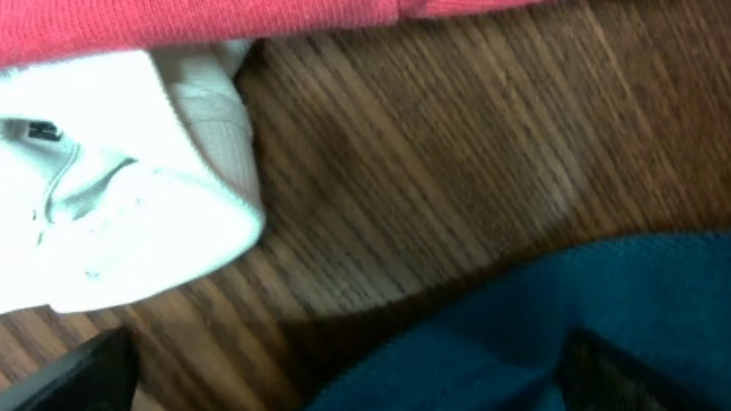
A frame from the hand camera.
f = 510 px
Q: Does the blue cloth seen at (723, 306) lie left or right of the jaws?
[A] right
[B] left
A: A
